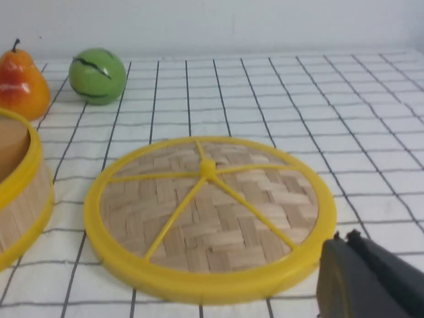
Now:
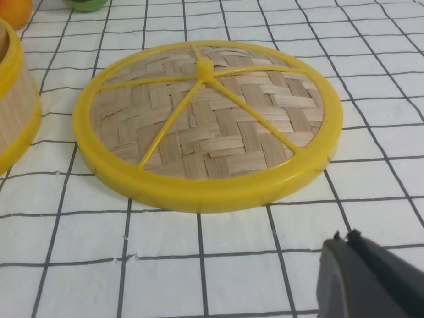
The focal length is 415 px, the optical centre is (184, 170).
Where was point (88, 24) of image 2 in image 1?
[100, 116]
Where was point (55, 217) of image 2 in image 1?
[62, 307]
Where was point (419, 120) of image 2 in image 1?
[408, 217]
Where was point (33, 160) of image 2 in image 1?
[44, 248]
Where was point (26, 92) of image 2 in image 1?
[42, 184]
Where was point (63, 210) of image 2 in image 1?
[70, 300]
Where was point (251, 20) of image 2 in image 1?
[250, 117]
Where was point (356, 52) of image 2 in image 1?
[348, 148]
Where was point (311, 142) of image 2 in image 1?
[307, 238]
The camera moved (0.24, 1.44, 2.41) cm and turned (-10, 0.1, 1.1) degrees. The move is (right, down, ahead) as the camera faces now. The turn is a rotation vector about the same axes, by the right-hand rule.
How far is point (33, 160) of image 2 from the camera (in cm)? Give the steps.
In image 1: (44, 248)
Lens distortion: small
Corrected for the turn = (44, 248) rotated by (10, -0.1, -1.1) degrees = (46, 177)
Disparity in y = 177 - 160 = 17 px
Pixels from centre = 177 - 170 = 7 px
Depth = (focal length * move down - pixels from centre * move ahead) / disparity = (415 * 1.44 - 7 * 2.41) / 17 = (597.6 - 16.87) / 17 = 580.73 / 17 = 34.2 cm
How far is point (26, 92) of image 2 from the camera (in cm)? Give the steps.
In image 1: (42, 184)
Lens distortion: small
Corrected for the turn = (42, 184) rotated by (10, -0.1, -1.1) degrees = (40, 114)
Disparity in y = 114 - 92 = 22 px
Pixels from centre = 114 - 170 = -56 px
Depth = (focal length * move down - pixels from centre * move ahead) / disparity = (415 * 1.44 - (-56) * 2.41) / 22 = (597.6 - (-134.96)) / 22 = 732.56 / 22 = 33.3 cm
